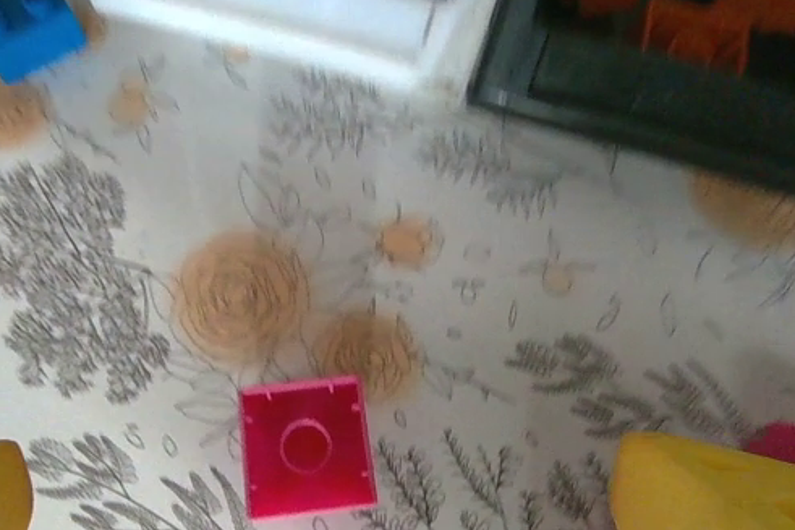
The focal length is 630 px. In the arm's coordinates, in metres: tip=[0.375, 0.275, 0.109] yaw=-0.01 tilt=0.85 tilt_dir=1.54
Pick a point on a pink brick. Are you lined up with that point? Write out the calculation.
Pink brick: pixel (303, 430)
Going straight down, the gripper lands at: (316, 484)
Error right in the image ≈ -0.003 m
Error up in the image ≈ 0.013 m
Image right, in the arm's axes = (cos(yaw), sin(yaw)) = (cos(-0.01), sin(-0.01)) = (1.000, -0.010)
Image up, in the arm's axes = (-sin(yaw), cos(yaw)) = (0.010, 1.000)
Move = error right × image right + error up × image up = -0.003 × (1.000, -0.010) + 0.013 × (0.010, 1.000) = (-0.003, 0.013) m
New position = tip + move = (0.375, 0.275) + (-0.003, 0.013) = (0.372, 0.288) m
Distance to move = √((-0.003)² + 0.013²) = 0.013 m
Lined up (within 0.02 m)? 0.013 < 0.02, so yes
